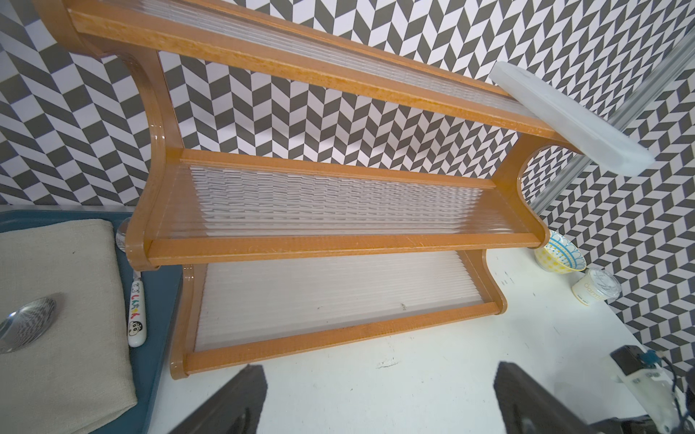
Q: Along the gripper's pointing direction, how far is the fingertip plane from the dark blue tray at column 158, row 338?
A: roughly 14.0 centimeters
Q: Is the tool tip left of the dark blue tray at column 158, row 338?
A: no
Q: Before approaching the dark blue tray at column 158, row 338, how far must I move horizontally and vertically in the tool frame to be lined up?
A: 24.9 centimeters to the left / 14.5 centimeters down
